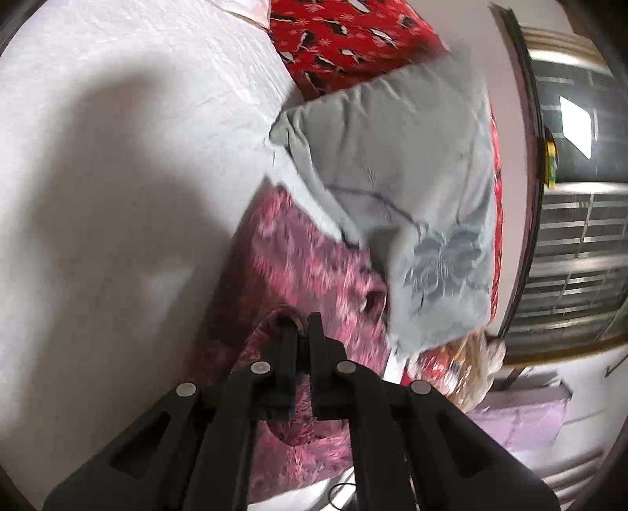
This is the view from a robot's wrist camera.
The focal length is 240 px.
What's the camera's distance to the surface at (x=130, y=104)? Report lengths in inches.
3.7 in

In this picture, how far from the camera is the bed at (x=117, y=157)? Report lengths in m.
0.094 m

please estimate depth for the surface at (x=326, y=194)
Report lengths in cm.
24.9 cm

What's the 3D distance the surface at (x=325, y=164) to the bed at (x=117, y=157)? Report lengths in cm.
18.7 cm

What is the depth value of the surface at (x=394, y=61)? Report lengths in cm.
20.9 cm

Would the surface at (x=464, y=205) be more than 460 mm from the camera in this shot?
no

